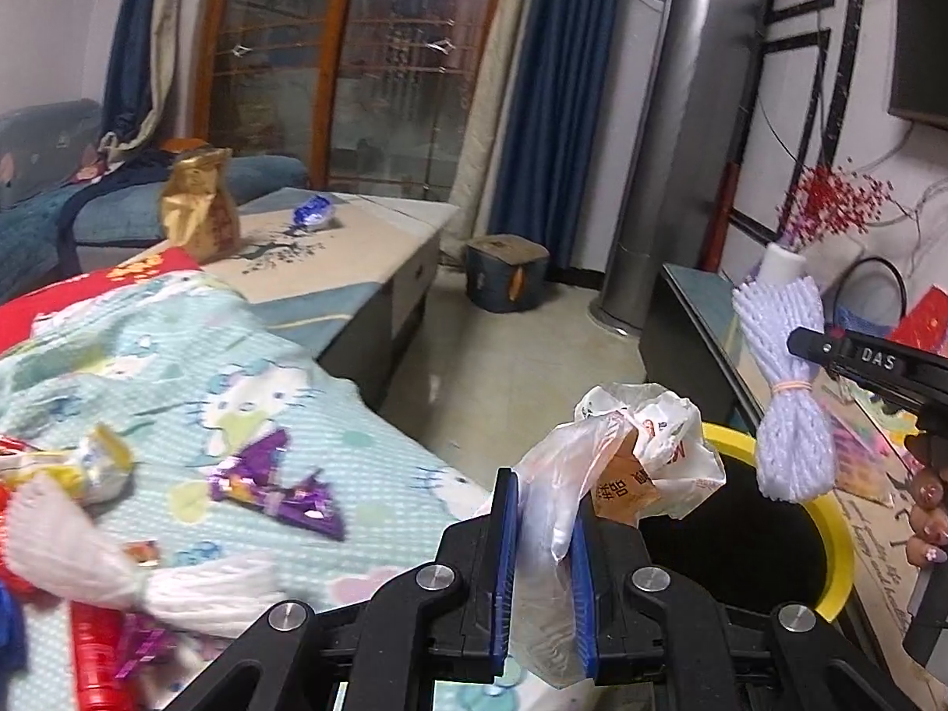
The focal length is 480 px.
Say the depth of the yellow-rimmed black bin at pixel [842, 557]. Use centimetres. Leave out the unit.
33.9
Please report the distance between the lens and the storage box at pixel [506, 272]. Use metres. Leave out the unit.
1.796
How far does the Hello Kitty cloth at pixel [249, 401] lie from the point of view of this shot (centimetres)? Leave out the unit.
29.6
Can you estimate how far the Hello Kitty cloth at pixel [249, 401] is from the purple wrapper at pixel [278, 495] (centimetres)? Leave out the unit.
11.7
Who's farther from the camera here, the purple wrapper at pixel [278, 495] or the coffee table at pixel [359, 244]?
coffee table
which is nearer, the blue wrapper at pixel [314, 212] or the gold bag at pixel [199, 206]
gold bag
